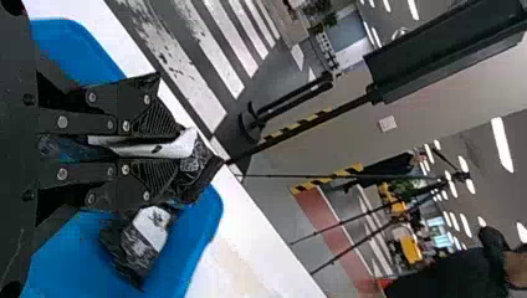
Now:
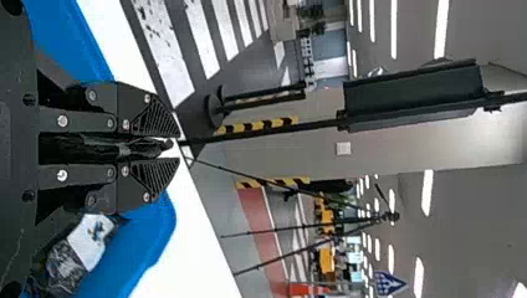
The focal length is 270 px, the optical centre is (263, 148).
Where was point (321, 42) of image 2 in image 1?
[337, 32]
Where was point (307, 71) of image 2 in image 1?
[331, 64]
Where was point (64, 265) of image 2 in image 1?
[136, 245]
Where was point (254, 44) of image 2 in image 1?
[270, 54]
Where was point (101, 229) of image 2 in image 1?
[160, 218]
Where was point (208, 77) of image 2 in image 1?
[236, 97]
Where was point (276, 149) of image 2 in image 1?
[319, 145]
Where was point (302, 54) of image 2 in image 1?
[321, 49]
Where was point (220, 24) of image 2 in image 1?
[234, 47]
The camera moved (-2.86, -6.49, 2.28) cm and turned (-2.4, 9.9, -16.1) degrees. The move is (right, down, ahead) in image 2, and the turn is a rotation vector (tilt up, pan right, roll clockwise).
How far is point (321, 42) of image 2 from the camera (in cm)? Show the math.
Match in image 1: (337, 32)
Lens distortion: small
With the camera's turn undone = (337, 32) rotated by (2.4, -9.9, 16.1) degrees = (320, 42)
Parallax in x = 320 - 321 = -1 px, too small to triangulate
Estimated depth ~ 1051.6 cm
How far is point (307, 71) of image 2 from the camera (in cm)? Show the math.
Match in image 1: (331, 64)
Lens distortion: small
With the camera's turn undone = (331, 64) rotated by (2.4, -9.9, 16.1) degrees = (306, 70)
Parallax in x = 306 - 307 = -1 px, too small to triangulate
Estimated depth ~ 1063.9 cm
